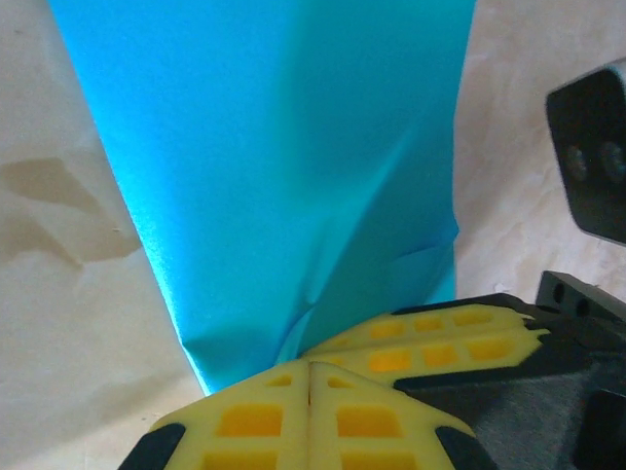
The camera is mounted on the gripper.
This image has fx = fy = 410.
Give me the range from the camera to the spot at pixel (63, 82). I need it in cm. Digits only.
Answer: 6.4
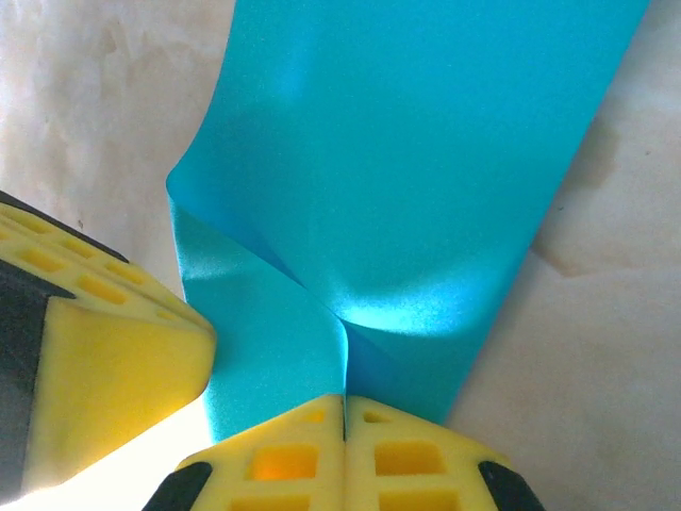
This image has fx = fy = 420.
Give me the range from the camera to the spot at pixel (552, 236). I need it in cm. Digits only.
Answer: 7.3
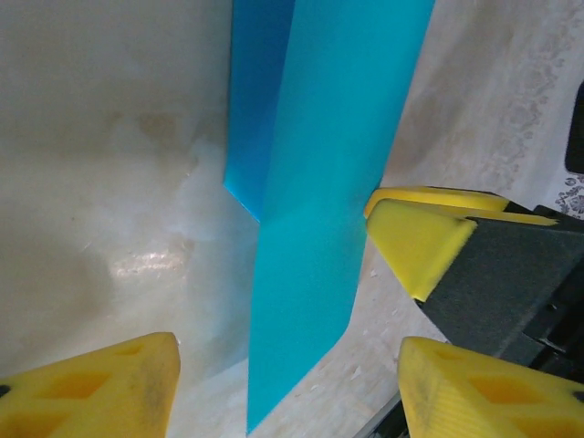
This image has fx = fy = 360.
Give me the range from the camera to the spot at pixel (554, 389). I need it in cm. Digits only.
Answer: 6.4
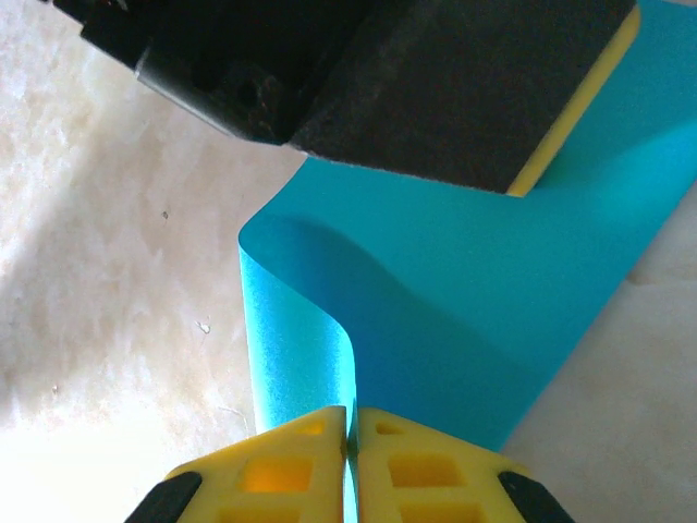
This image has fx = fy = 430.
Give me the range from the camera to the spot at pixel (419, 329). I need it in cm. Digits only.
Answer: 11.0
